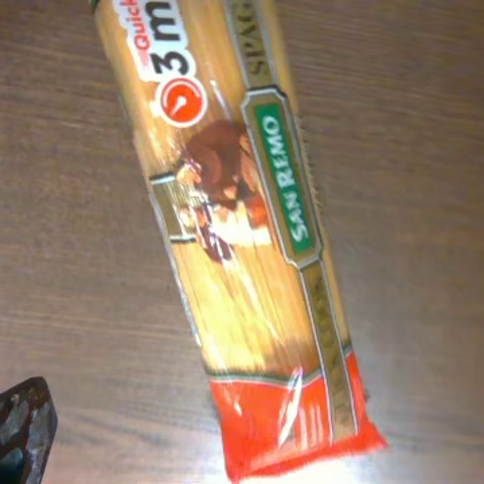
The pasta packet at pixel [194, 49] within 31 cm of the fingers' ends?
Yes.
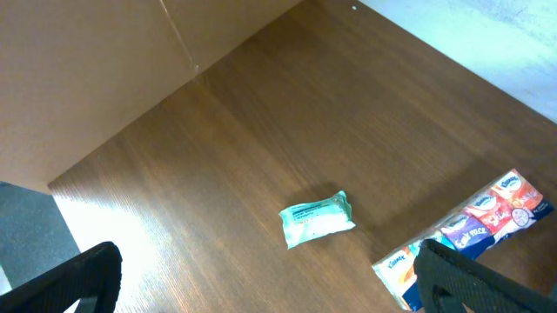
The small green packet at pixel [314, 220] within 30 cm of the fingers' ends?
No.
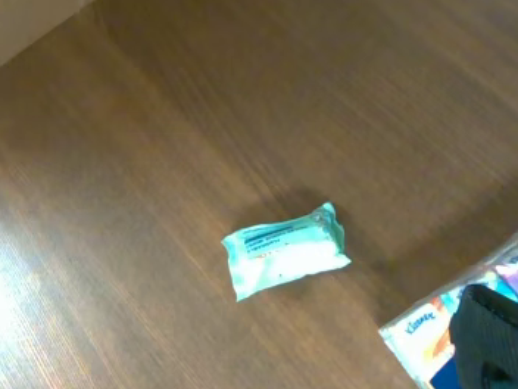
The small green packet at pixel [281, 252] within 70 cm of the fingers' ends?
Yes.
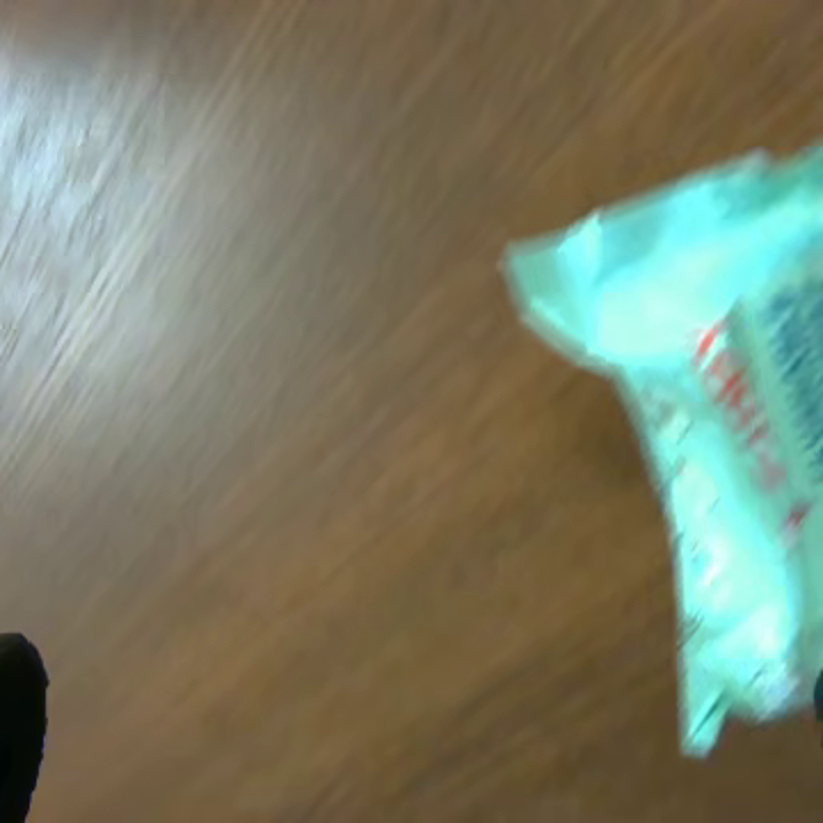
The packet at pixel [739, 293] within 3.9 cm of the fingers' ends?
No.
